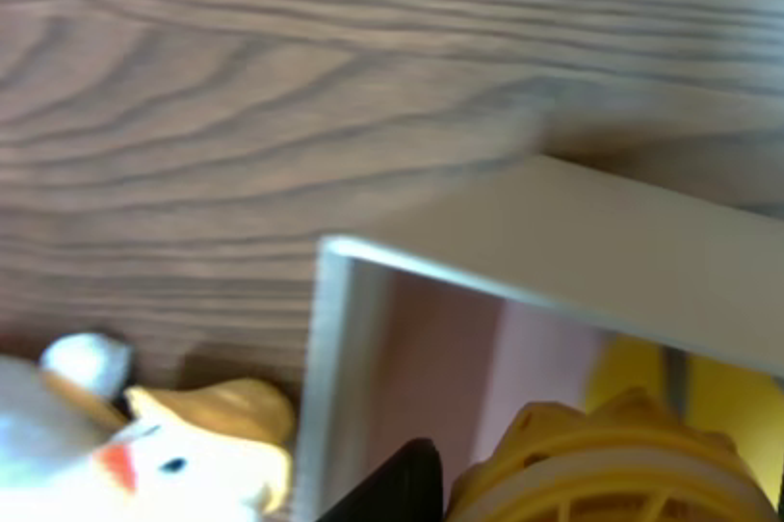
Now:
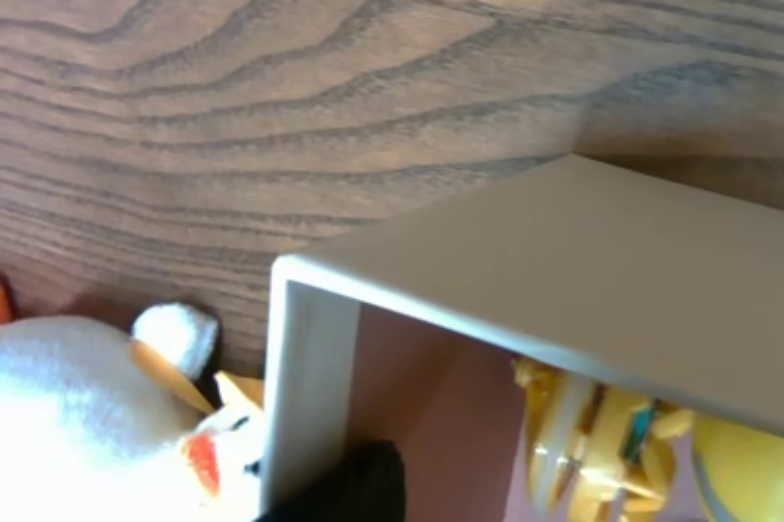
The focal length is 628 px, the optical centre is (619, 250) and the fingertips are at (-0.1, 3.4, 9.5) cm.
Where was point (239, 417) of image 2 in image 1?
[152, 425]
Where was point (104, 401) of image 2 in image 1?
[21, 426]
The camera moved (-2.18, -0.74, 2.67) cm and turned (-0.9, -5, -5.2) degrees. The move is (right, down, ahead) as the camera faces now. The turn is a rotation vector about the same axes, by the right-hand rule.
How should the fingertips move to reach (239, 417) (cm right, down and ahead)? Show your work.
In image 1: (152, 425)
Lens distortion: small
Corrected for the turn = (152, 425) rotated by (0.9, 5, 5.2) degrees = (221, 367)
Parallax in y = 367 - 417 = -50 px
Pixels from centre = 367 - 250 = 117 px
Depth = (focal length · move down - pixels from centre · move ahead) / parallax = (628 · (-0.74) - 117 · 2.67) / (-50) = (-464.72 - 312.39) / (-50) = -777.11 / (-50) = 15.5 cm
Right of the camera = (x - centre x) · depth / focal length = (239 - 619) · 15.5 / 628 = -9.4 cm
Down from the camera = (y - centre y) · depth / focal length = (417 - 250) · 15.5 / 628 = 4.1 cm
From the fingertips = (right, down, depth) - fingertips = (-9.4, 4.1, 15.5) - (-0.1, 3.4, 9.5) = (-9.3, 0.7, 6.0) cm
Between the fingers? no
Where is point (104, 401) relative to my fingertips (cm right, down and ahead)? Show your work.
In image 1: (21, 426)
Lens distortion: small
Corrected for the turn = (21, 426) rotated by (0.9, 5, 5.2) degrees = (108, 355)
Parallax in y = 355 - 401 = -46 px
Pixels from centre = 355 - 250 = 105 px
Depth = (focal length · move down - pixels from centre · move ahead) / parallax = (628 · (-0.74) - 105 · 2.67) / (-46) = (-464.72 - 280.35) / (-46) = -745.07 / (-46) = 16.2 cm
Right of the camera ≈ -13.5 cm
Down from the camera ≈ 4.0 cm
From the fingertips = (right, down, depth) - fingertips = (-13.5, 4.0, 16.2) - (-0.1, 3.4, 9.5) = (-13.4, 0.6, 6.7) cm
Between the fingers? no
